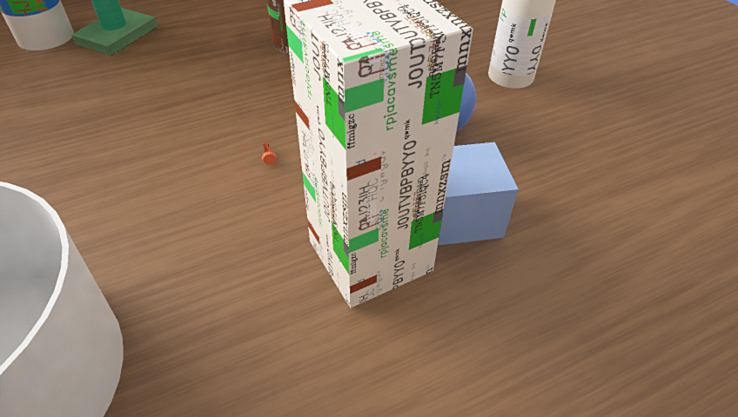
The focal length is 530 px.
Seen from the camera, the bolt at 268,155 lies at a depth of 457 millimetres.
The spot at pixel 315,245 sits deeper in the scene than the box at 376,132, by 130 millimetres.
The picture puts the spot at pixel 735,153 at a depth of 482 millimetres.
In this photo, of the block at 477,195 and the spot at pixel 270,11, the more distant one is the spot at pixel 270,11.
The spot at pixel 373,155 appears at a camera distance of 273 millimetres.
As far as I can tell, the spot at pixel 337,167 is 282 millimetres from the camera.
